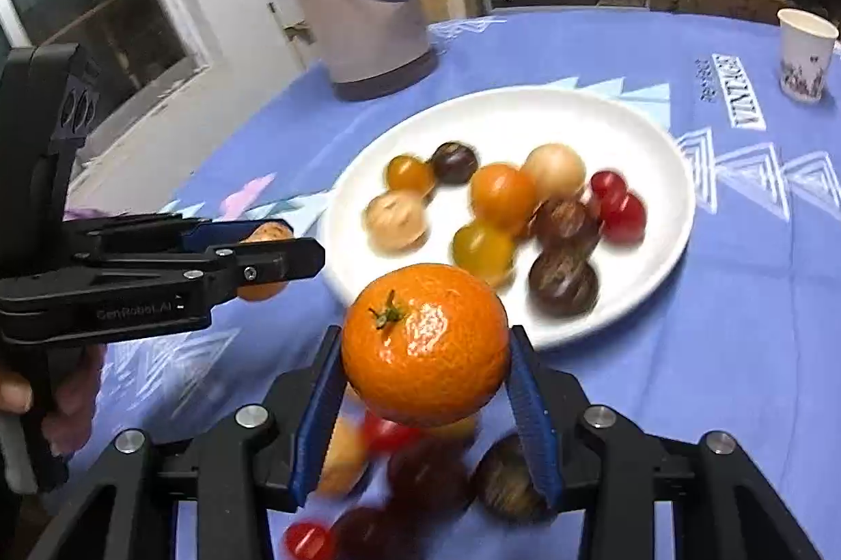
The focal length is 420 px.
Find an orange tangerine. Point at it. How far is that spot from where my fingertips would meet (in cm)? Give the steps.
Where the fingertips would meet: pixel (427, 349), depth ~ 12.9 cm
Orange tangerine: pixel (425, 342), depth ~ 9.8 cm
Forward = object depth - fingertip depth = 9.8 - 12.9 = -3.1 cm
Right of the fingertips ~ -0.1 cm
Down from the fingertips ~ -1.1 cm
Straight-line distance = sqrt(forward**2 + right**2 + down**2) = sqrt((-3.1)**2 + (-0.1)**2 + (-1.1)**2) = 3.3 cm
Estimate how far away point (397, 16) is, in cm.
47.0
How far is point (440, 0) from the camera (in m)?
1.276
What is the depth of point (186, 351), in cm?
29.5
